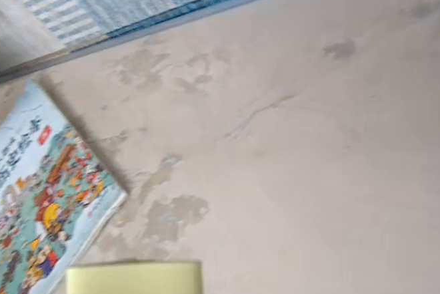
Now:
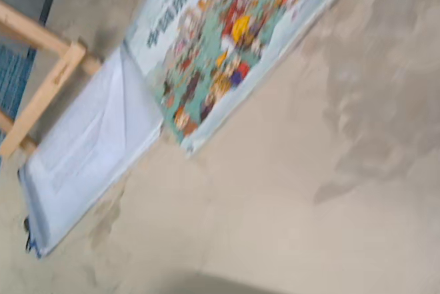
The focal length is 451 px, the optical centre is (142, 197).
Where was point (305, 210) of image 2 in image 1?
out of view
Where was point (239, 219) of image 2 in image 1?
out of view
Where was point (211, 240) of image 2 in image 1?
out of view
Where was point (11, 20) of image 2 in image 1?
out of view
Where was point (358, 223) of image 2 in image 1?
out of view
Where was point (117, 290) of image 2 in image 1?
out of view
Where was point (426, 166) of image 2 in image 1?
out of view
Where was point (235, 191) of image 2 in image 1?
out of view
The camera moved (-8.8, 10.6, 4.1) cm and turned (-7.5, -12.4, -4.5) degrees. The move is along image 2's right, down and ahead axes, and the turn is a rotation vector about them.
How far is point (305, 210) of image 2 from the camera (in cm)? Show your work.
Same point in image 1: out of view, so can't triangulate
Estimated depth ≈ 34.7 cm
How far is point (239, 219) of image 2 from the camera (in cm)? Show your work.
Same point in image 1: out of view, so can't triangulate
Estimated depth ≈ 38.9 cm
